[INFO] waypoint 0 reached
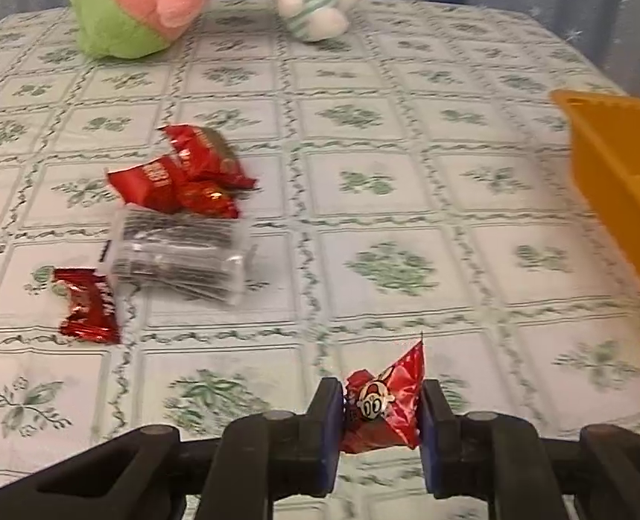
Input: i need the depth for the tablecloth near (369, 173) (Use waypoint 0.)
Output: approximately 16.1 inches
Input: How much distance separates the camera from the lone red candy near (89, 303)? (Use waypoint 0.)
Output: approximately 11.2 inches
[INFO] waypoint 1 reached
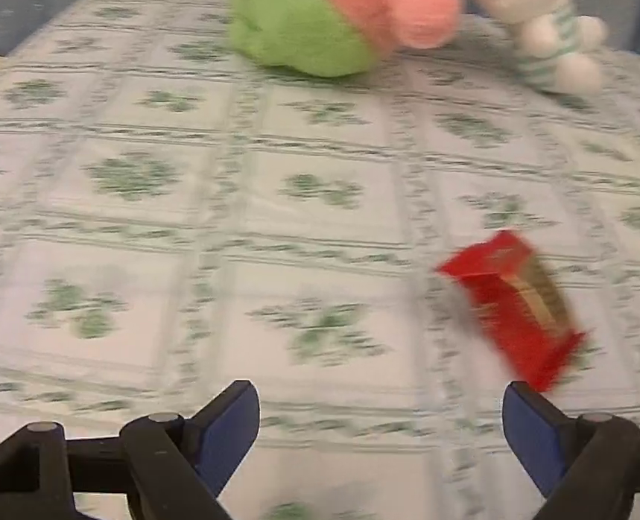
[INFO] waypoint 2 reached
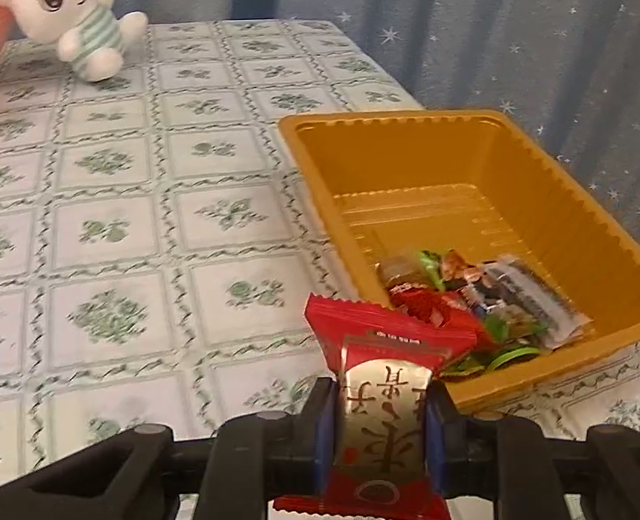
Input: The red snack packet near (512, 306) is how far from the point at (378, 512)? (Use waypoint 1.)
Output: approximately 3.9 inches
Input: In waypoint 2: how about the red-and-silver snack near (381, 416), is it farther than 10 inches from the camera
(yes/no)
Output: no
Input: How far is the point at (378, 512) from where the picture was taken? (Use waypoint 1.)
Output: approximately 6.8 inches
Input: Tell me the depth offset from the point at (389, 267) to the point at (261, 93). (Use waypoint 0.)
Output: approximately 6.0 inches
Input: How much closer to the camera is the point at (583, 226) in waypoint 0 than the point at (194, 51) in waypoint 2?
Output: 11.9 inches
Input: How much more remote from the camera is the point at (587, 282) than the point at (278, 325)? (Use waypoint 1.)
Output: approximately 1.4 inches
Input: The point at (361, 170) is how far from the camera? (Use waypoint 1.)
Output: approximately 12.3 inches
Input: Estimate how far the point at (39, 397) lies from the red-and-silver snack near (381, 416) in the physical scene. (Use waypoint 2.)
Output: approximately 9.9 inches
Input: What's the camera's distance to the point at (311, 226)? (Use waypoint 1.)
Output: approximately 10.7 inches
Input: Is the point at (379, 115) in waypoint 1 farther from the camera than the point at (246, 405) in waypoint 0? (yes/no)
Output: yes
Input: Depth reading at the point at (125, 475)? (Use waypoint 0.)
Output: approximately 3.1 inches
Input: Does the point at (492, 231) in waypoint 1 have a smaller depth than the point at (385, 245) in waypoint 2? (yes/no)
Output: yes
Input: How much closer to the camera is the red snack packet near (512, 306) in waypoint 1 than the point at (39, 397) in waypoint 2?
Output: 3.3 inches
